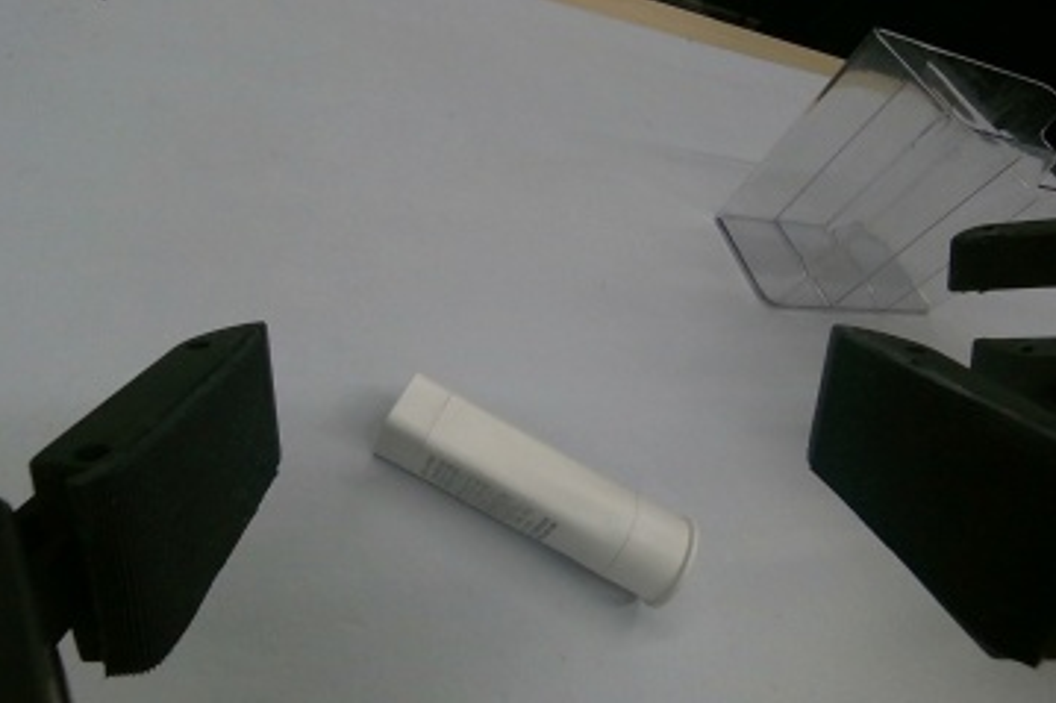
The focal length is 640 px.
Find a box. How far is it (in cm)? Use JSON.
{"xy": [895, 180], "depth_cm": 24.5}
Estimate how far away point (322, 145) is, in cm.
24.1
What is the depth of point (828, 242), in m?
0.28
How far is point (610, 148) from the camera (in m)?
0.32
